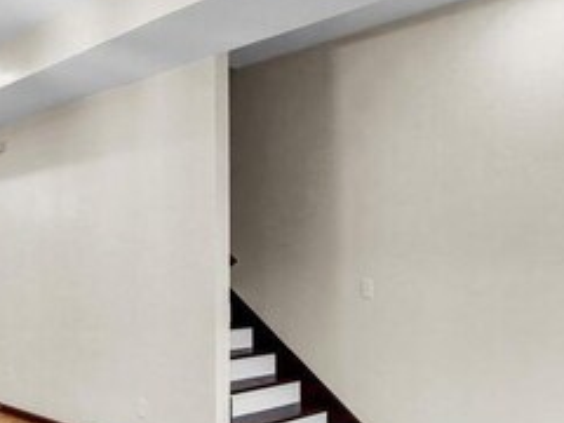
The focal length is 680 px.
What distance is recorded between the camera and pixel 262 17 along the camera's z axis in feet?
12.9

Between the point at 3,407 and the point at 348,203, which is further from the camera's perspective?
the point at 3,407

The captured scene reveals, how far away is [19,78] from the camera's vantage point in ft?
16.3

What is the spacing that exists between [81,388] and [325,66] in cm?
321

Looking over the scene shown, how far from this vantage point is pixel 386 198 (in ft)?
15.6

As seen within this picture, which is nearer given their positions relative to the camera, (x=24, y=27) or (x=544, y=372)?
(x=544, y=372)

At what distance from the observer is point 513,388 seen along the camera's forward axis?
405 cm

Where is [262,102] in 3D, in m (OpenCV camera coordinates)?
(-0.18, -0.87, 5.67)

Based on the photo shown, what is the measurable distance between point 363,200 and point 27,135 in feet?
10.7

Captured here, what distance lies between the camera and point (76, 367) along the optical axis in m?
5.45

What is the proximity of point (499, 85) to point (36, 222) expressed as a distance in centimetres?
400

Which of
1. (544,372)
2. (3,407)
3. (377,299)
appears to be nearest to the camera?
(544,372)

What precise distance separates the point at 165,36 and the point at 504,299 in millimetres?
2589

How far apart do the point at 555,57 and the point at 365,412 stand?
2584mm

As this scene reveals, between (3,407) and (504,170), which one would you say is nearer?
(504,170)

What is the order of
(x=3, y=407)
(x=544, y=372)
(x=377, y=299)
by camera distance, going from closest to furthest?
1. (x=544, y=372)
2. (x=377, y=299)
3. (x=3, y=407)

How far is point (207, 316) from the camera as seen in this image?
441 cm

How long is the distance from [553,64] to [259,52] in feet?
7.18

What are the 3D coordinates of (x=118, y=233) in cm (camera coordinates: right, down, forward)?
(-127, 19, 515)

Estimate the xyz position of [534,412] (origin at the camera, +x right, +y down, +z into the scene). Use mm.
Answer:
(1468, 1188, 3958)

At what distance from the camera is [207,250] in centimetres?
446

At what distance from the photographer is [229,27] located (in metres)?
4.07

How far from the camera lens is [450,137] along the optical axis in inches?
177
